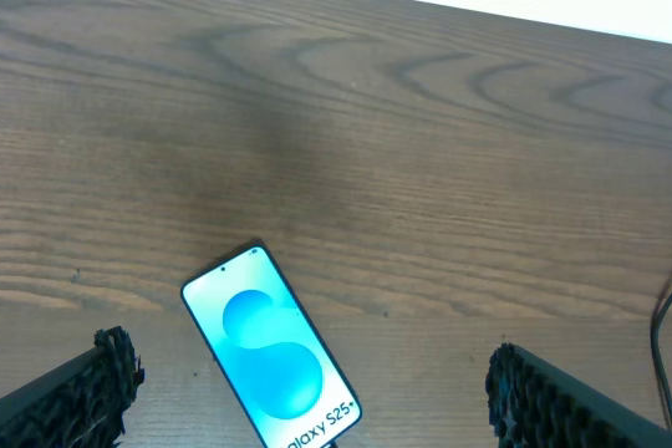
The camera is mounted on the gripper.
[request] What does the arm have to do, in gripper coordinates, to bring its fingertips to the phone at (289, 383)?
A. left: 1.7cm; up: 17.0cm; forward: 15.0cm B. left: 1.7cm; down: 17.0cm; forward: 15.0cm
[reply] B
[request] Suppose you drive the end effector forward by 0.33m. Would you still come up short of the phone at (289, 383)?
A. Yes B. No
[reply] B
